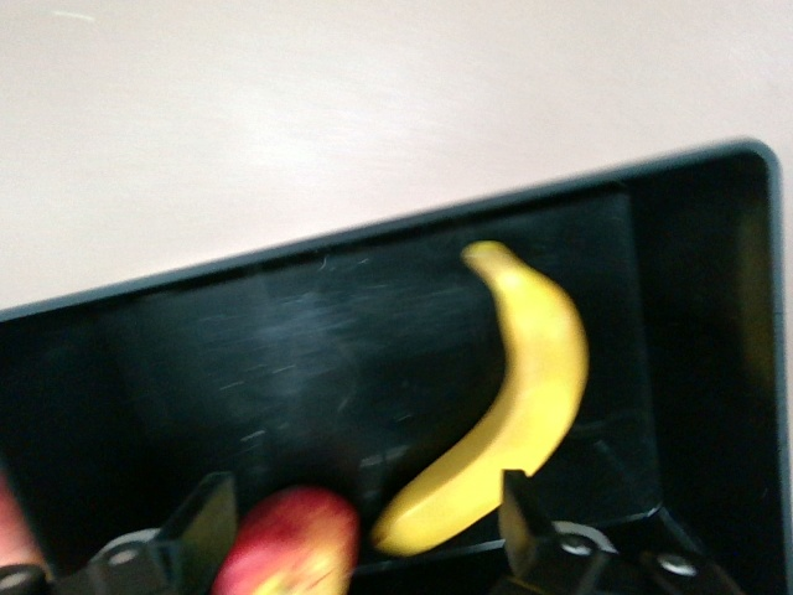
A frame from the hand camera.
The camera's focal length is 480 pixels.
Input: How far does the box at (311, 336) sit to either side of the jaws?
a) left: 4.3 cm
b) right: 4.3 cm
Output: a
